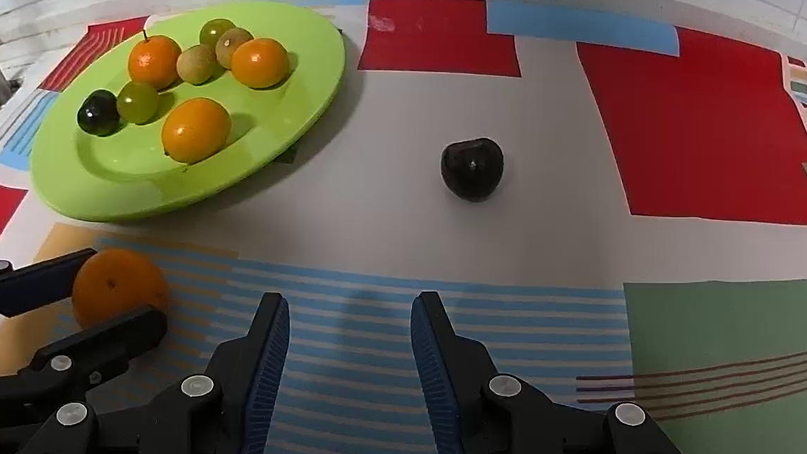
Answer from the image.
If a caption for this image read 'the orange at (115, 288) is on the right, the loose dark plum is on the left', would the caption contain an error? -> yes
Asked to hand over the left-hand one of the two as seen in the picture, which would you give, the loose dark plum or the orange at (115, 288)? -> the orange
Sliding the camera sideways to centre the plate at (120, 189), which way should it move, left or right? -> left
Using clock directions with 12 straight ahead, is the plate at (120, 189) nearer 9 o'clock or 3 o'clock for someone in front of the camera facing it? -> 3 o'clock
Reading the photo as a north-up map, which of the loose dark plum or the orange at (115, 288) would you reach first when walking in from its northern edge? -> the loose dark plum
